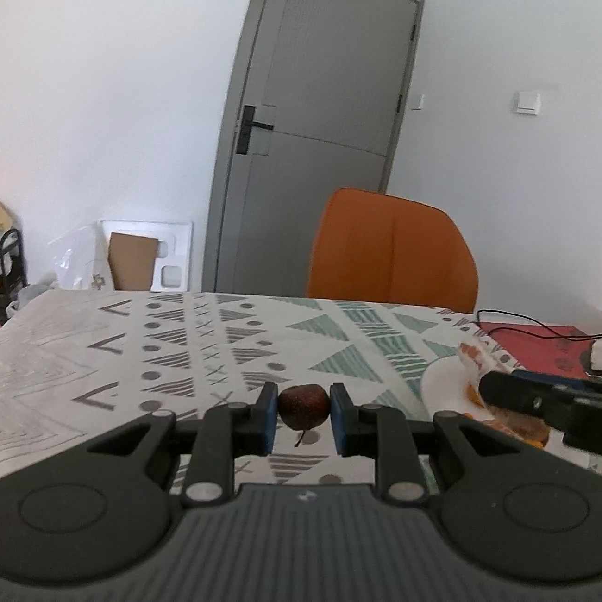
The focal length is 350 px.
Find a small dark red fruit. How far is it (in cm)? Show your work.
Position in the image: (303, 404)
Endpoints: (301, 385), (306, 429)
Apparent size = sqrt((306 - 301)**2 + (429 - 385)**2) = 44 px
Actual size ~ 1.8 cm
Depth = focal length * actual size / apparent size = 350 * 1.8 / 44 = 14.3 cm
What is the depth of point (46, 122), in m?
1.075
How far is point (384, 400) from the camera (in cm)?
32.9
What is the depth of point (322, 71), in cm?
136.0
